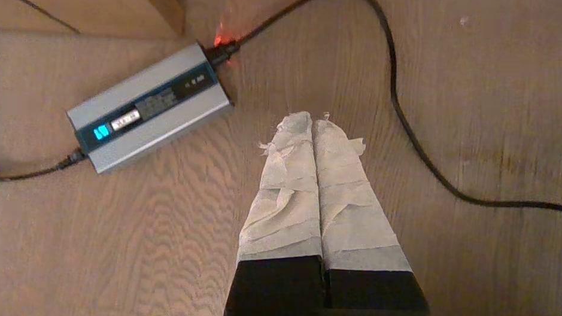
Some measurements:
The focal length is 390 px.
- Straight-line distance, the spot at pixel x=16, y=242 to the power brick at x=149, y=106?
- 310 mm
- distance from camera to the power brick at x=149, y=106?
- 542 mm
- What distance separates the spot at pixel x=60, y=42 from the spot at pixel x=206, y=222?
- 363 mm
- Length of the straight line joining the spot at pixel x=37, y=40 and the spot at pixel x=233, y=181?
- 379 mm
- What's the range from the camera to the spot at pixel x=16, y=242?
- 596 mm
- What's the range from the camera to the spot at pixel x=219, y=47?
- 559 mm
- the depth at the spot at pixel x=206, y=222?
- 596 mm
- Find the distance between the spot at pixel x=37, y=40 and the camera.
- 590 mm
